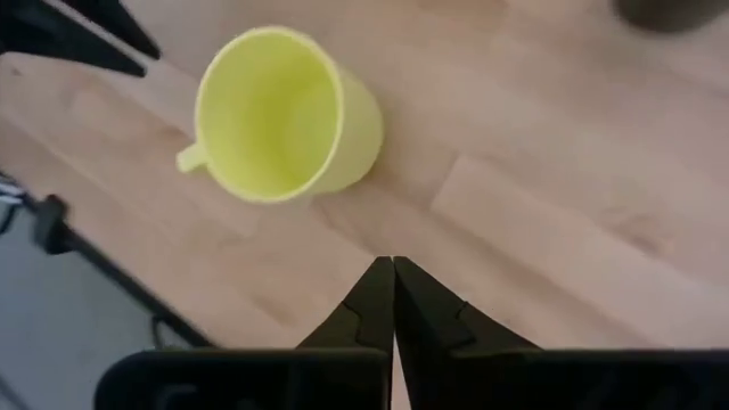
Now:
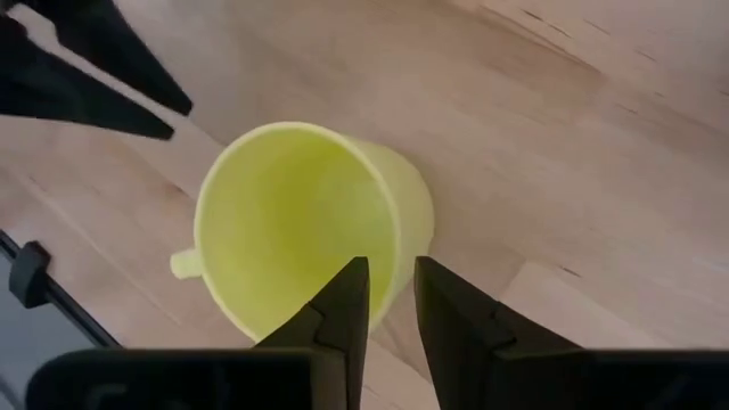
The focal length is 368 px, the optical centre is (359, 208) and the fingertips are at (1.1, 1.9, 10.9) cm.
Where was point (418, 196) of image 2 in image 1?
[370, 114]
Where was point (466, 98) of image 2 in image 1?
[407, 33]
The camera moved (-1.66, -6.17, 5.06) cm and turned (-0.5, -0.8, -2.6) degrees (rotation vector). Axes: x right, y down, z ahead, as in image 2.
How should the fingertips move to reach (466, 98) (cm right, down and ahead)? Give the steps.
In image 1: (407, 33)
Lens distortion: small
With the camera's turn undone = (407, 33) rotated by (0.5, 0.8, 2.6) degrees = (420, 31)
Shift in y = 31 - 98 = -67 px
Pixels from centre = 31 - 208 = -177 px
Depth = (focal length · move down - pixels from centre · move ahead) / shift = (368 · (-6.17) - (-177) · 5.06) / (-67) = (-2270.56 - (-895.62)) / (-67) = -1374.94 / (-67) = 20.5 cm
Right of the camera = (x - centre x) · depth / focal length = (466 - 359) · 20.5 / 368 = 6.0 cm
Down from the camera = (y - centre y) · depth / focal length = (98 - 208) · 20.5 / 368 = -6.1 cm
From the fingertips = (right, down, depth) - fingertips = (6.0, -6.1, 20.5) - (1.1, 1.9, 10.9) = (4.9, -8.0, 9.6) cm
Is that point where the fingertips would close? no
